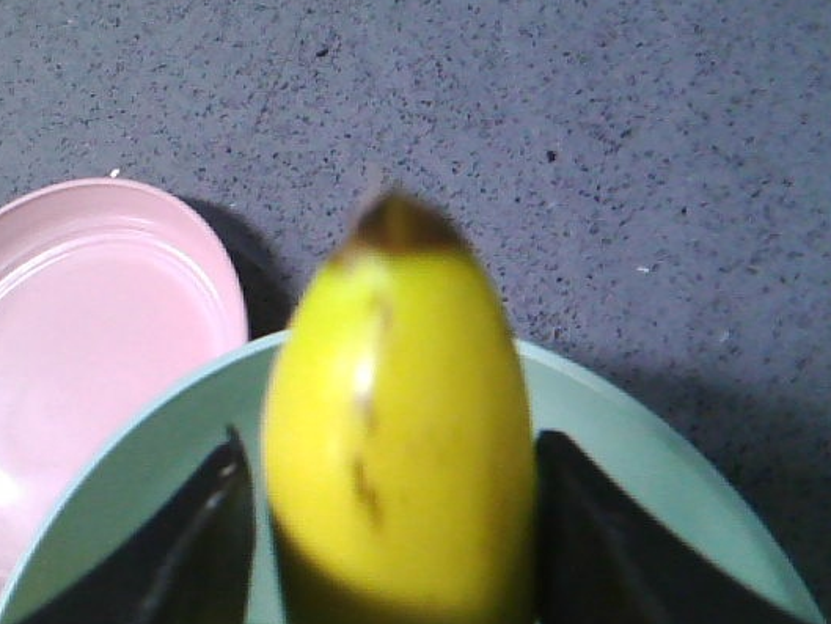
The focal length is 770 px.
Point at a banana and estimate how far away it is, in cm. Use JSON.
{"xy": [401, 459], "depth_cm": 9.1}
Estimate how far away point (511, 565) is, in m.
0.097
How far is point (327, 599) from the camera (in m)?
0.096
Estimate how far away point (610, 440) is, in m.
0.177
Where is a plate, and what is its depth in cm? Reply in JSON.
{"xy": [76, 302], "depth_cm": 34.7}
